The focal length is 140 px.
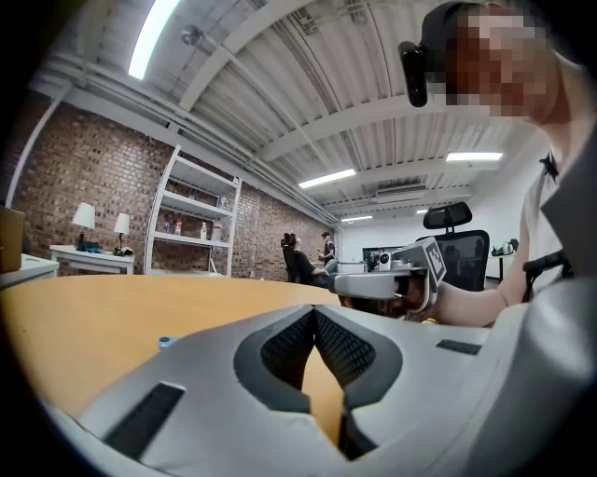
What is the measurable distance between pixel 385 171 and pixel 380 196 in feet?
3.26

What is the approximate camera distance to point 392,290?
148mm

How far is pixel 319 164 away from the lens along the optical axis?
299.4cm

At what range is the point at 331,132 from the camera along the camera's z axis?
1.77 metres

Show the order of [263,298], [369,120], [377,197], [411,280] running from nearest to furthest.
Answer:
[411,280], [263,298], [369,120], [377,197]

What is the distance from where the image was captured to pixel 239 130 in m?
1.96

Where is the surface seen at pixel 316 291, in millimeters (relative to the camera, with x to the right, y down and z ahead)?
(30, 245, 571)

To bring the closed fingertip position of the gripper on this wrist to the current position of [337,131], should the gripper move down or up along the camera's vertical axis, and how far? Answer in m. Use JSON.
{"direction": "up", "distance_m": 1.518}

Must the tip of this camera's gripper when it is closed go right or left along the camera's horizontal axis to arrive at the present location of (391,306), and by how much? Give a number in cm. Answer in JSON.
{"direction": "right", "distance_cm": 10.3}

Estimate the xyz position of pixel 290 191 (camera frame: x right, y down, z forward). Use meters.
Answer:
(-0.467, -1.040, 3.357)

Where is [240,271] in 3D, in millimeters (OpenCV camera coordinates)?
(-1262, 692, 2363)

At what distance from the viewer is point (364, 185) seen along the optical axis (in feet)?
12.74

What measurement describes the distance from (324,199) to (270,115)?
132.39 inches

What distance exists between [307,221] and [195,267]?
3470 mm

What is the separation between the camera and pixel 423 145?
6.755ft

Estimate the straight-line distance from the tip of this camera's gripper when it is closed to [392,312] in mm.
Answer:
128

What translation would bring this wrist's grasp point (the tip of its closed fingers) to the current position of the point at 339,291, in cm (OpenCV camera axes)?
(2.6, 1.4, 4.5)

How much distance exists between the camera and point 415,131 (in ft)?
5.87

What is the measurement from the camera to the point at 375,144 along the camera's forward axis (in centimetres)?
230.8

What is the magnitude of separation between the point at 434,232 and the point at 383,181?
8.770 feet

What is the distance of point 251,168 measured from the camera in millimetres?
2462

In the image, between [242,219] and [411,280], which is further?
[242,219]

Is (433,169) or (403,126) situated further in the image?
(433,169)

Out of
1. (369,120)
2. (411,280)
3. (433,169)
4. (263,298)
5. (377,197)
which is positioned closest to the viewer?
(411,280)

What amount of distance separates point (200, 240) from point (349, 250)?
16.085 feet

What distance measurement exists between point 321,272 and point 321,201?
11.504 ft

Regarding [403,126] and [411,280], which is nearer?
[411,280]
